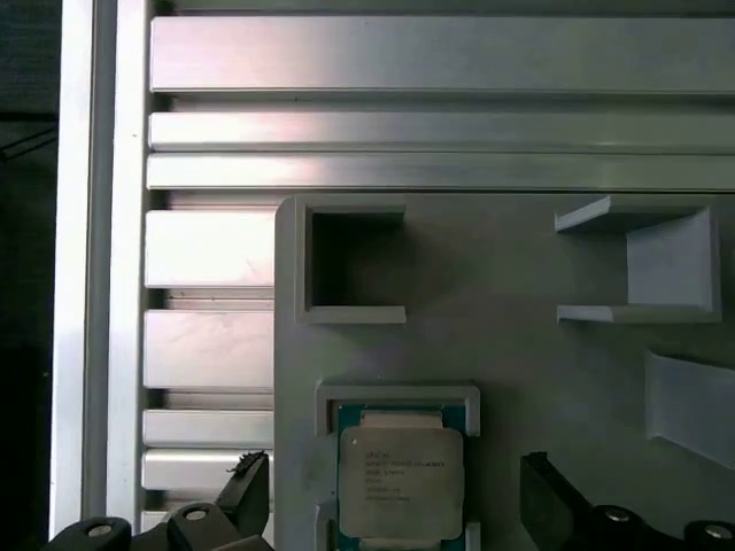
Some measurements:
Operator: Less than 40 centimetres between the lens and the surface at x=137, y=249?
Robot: Yes.
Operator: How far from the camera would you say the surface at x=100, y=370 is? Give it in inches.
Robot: 7.2 inches.
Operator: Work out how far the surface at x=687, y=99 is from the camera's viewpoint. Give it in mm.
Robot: 182 millimetres.
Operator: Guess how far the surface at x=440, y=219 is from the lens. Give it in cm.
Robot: 17.6 centimetres.
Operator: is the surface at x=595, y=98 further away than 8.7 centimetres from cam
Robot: Yes.
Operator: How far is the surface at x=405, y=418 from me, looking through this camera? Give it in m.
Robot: 0.159 metres.
